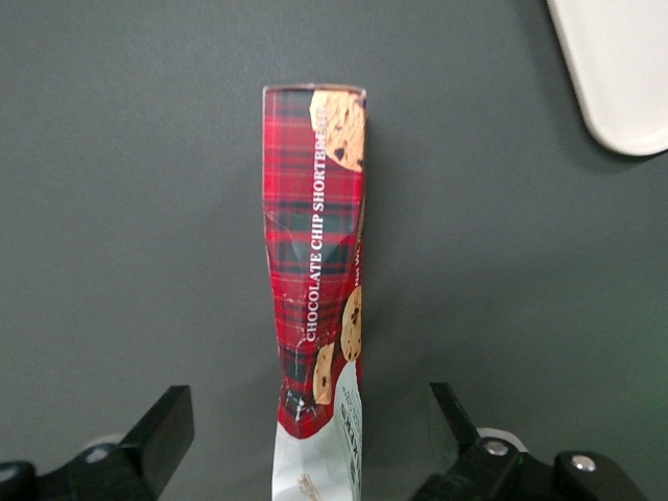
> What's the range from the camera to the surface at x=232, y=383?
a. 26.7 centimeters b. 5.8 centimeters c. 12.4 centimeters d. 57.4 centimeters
a
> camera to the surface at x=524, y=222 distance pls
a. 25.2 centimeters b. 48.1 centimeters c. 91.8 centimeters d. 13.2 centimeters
a
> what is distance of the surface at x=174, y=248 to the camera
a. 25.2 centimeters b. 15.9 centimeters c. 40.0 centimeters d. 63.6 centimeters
a
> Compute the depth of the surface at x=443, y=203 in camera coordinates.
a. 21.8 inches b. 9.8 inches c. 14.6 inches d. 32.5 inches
b
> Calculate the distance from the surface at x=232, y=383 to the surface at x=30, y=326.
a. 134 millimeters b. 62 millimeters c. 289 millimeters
a
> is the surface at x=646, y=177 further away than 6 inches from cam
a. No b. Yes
b
